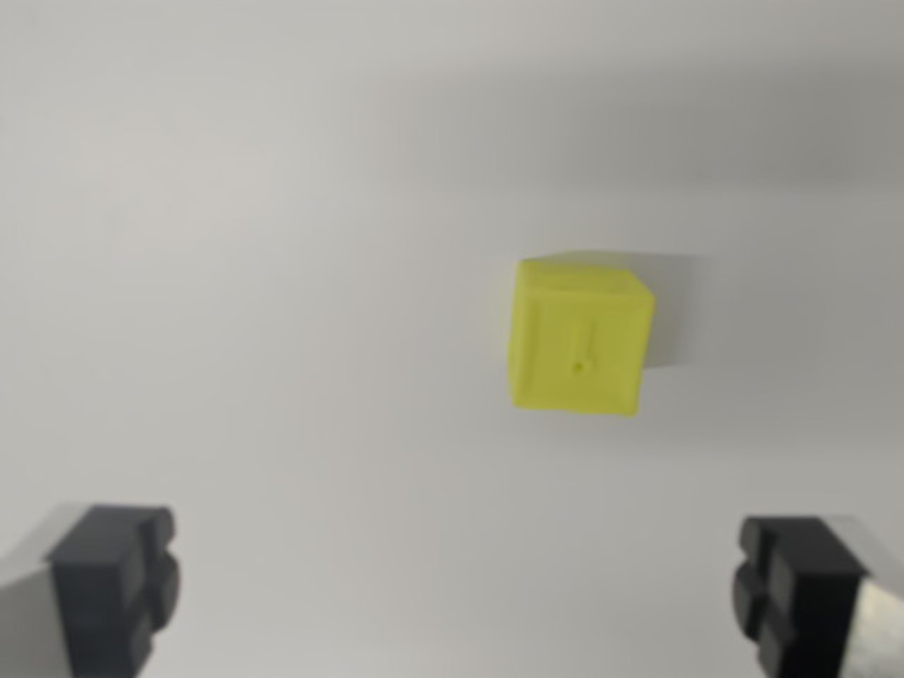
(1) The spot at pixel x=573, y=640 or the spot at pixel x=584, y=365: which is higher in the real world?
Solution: The spot at pixel x=584, y=365 is higher.
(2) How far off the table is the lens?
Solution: The camera is at 338 mm.
